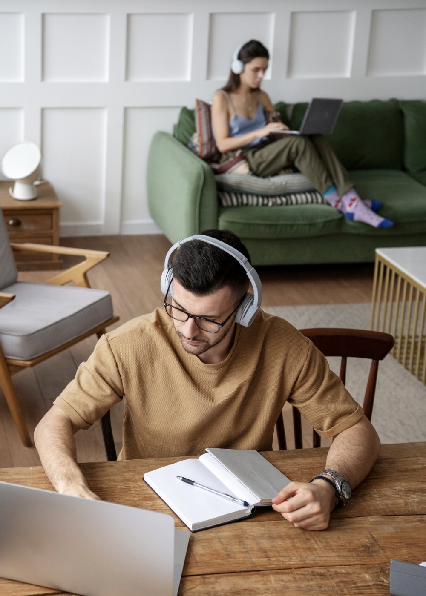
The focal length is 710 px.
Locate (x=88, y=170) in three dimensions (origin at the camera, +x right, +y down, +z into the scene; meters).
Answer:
(-0.80, -0.82, 4.55)

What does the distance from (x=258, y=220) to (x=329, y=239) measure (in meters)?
0.47

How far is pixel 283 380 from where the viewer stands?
1.51 metres

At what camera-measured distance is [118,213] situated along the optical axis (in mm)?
4684

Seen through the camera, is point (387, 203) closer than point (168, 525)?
No

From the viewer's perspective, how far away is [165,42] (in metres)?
4.41

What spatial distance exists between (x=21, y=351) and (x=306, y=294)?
74.9 inches

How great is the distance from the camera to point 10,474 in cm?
130

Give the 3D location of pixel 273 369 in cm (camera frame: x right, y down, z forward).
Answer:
(13, 15, 150)

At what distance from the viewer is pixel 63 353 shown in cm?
319

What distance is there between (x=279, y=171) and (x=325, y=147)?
0.99ft

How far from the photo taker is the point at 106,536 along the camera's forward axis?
0.95 meters

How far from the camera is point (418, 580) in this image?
1.07 m

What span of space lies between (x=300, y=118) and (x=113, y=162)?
4.01 feet

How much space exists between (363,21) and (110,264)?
230 cm

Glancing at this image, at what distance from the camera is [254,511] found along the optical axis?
1.23m

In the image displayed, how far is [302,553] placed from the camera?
1.15m

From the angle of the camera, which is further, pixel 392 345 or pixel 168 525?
pixel 392 345

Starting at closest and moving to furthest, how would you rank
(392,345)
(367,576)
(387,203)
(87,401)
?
(367,576)
(87,401)
(392,345)
(387,203)

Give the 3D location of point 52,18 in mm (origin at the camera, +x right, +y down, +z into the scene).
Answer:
(-943, -1646, 4172)

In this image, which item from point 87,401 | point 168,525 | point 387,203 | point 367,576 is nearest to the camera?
point 168,525

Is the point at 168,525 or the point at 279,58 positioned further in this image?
the point at 279,58

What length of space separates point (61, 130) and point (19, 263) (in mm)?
920
